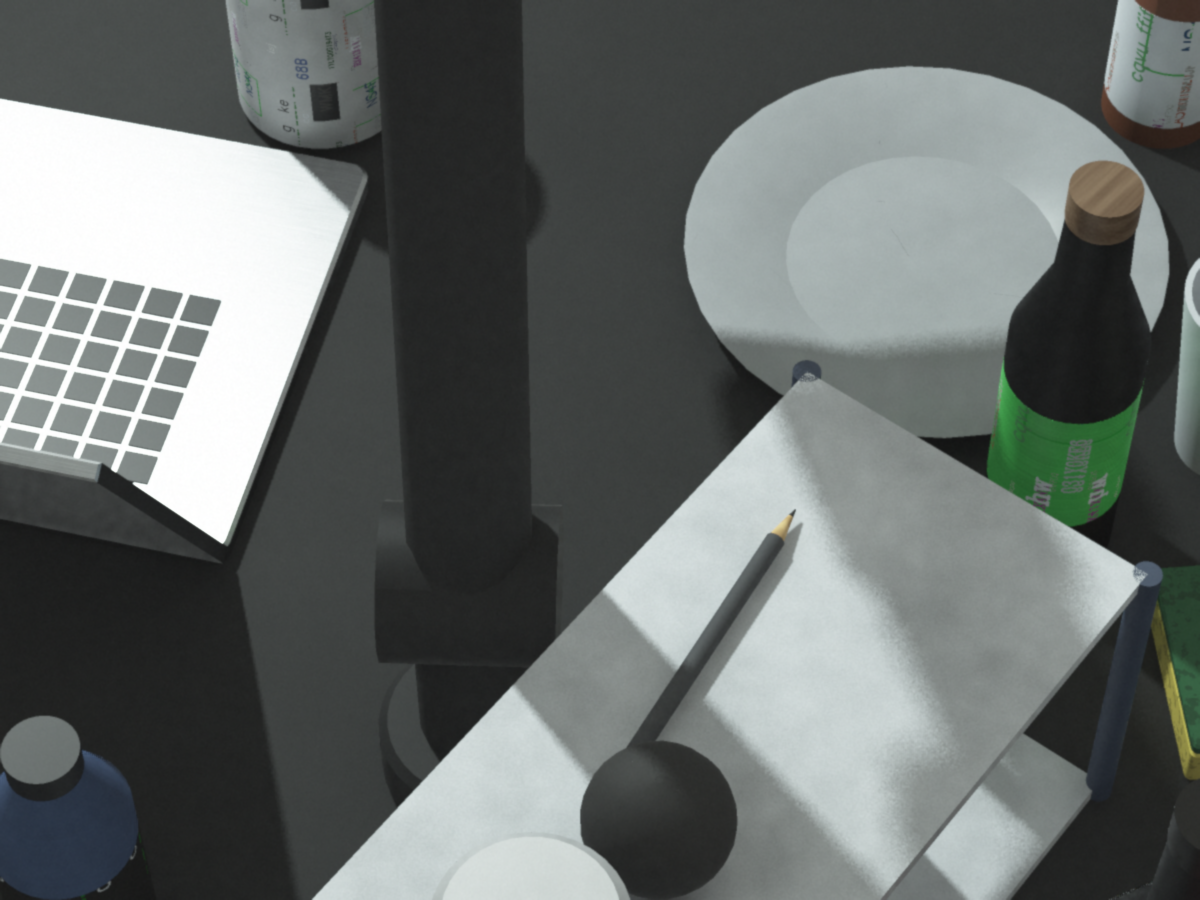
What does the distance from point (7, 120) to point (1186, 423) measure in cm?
59.6

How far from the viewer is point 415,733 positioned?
1.378 m

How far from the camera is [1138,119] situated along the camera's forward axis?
5.276 ft

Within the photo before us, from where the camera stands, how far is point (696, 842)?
1147 mm

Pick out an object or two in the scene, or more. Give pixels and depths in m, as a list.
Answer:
- pen (712,634): 1.244 m
- plate (895,236): 1.581 m

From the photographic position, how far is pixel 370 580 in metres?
1.467

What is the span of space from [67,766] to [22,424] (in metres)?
0.312

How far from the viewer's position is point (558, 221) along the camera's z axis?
159.3cm

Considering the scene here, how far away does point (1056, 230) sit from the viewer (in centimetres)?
158.3

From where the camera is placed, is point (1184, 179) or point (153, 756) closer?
point (153, 756)

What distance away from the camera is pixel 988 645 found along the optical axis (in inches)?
49.22

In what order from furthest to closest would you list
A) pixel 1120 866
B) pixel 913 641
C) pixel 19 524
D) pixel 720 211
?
pixel 720 211, pixel 19 524, pixel 1120 866, pixel 913 641

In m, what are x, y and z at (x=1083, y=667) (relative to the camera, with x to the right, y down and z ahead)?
(0.213, 0.096, 1.438)

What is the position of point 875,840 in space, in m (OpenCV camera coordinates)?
(0.101, 0.144, 1.199)

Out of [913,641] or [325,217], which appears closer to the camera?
[913,641]

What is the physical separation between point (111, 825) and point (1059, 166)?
0.606m

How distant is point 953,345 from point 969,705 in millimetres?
341

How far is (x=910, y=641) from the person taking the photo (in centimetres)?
125.1
